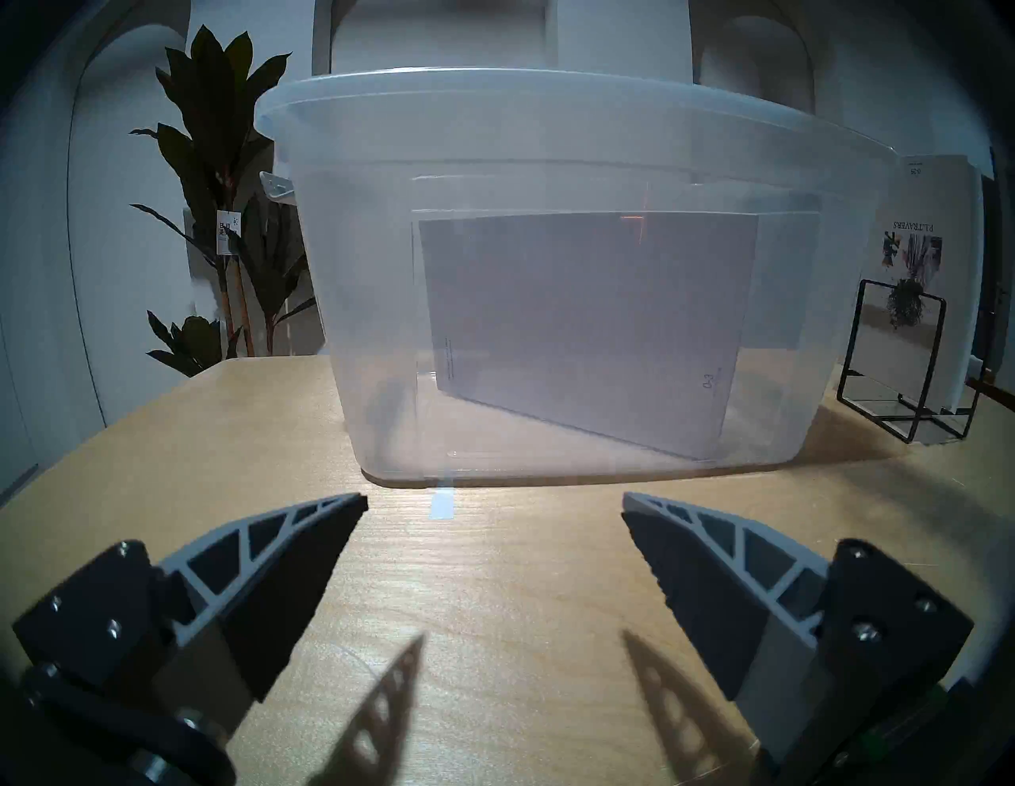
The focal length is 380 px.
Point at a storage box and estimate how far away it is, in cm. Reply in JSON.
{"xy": [572, 274], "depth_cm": 19.9}
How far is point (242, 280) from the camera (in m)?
1.12
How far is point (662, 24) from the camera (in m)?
1.08
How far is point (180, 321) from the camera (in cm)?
138.7
